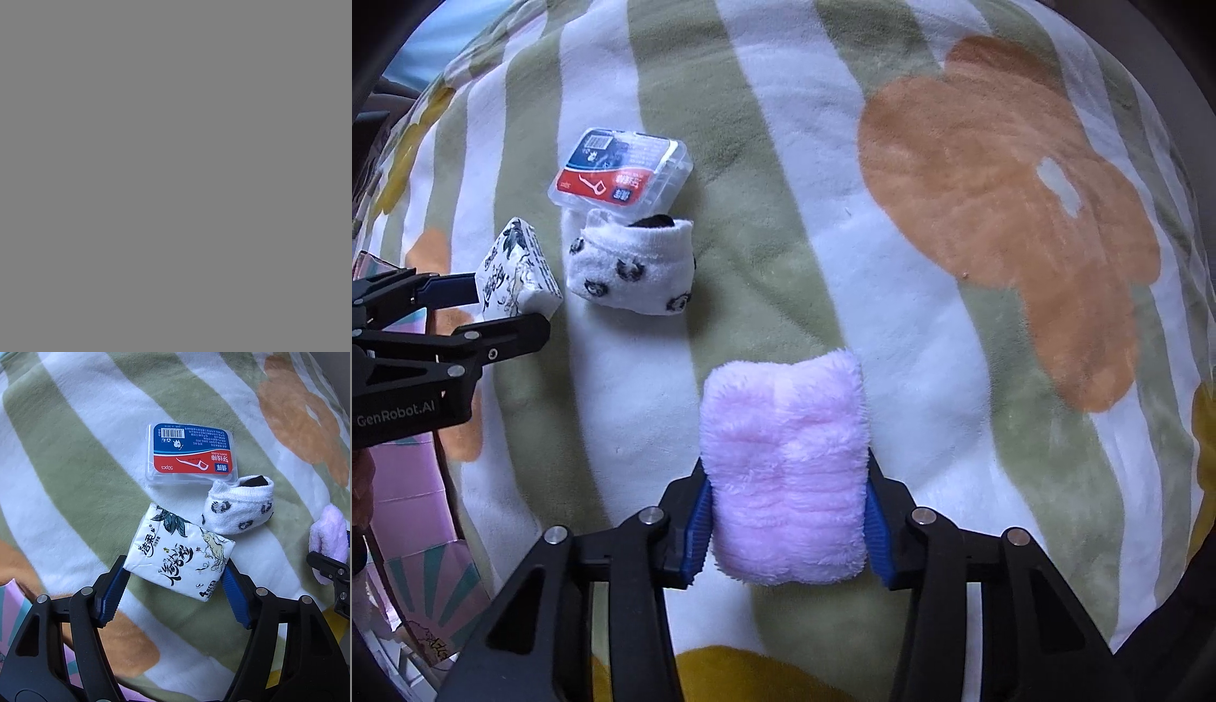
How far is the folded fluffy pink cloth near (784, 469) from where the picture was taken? 89 millimetres
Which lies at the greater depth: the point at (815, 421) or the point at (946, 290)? the point at (946, 290)
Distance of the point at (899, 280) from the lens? 143 millimetres
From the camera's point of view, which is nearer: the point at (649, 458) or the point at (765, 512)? the point at (765, 512)
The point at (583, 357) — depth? 156 millimetres
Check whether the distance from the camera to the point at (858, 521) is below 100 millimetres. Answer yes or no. yes
